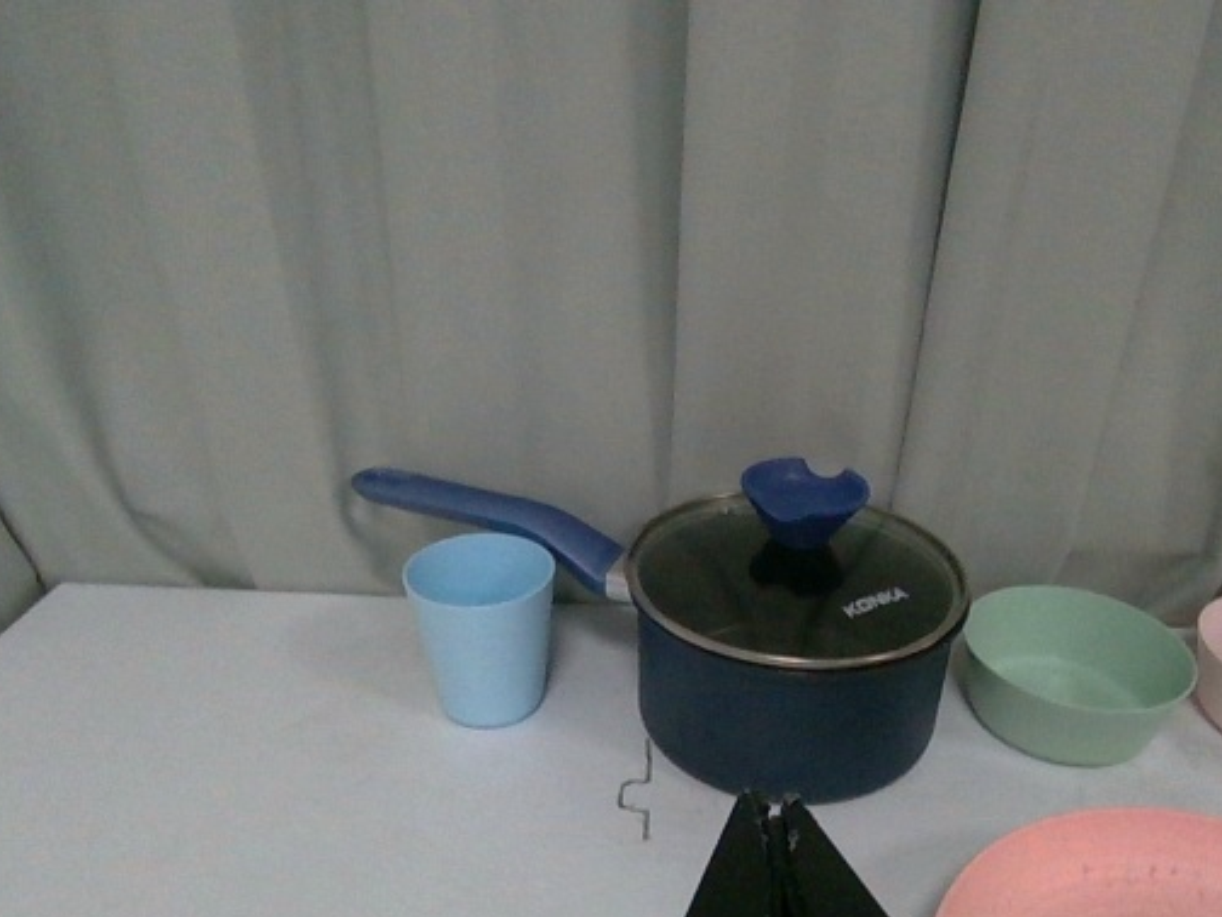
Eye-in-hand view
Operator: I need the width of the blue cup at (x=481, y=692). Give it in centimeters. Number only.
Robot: 6.5
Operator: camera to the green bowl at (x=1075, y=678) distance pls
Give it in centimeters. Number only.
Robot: 56.6
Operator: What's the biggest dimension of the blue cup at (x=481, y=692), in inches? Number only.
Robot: 4.1
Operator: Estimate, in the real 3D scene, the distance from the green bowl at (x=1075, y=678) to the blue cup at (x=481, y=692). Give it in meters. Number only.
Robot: 0.342
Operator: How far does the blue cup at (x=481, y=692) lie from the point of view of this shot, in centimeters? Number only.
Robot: 50.4
